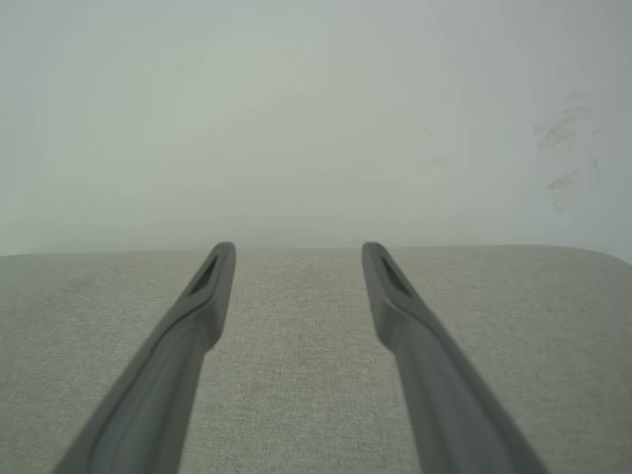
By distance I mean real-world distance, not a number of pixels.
Query: If I drew a straight line from point [58, 232] to point [584, 118], how long would it be? Tell me briefly.
Result: Looks like 1048 millimeters.
Query: If I drew a straight line from point [119, 72] to point [324, 436], how long would it be? Tell me briefly.
Result: Looks like 630 millimeters.
Query: If I drew a straight line from point [555, 351] to point [241, 49], how long would it be? Tell me briefly.
Result: Looks like 555 millimeters.
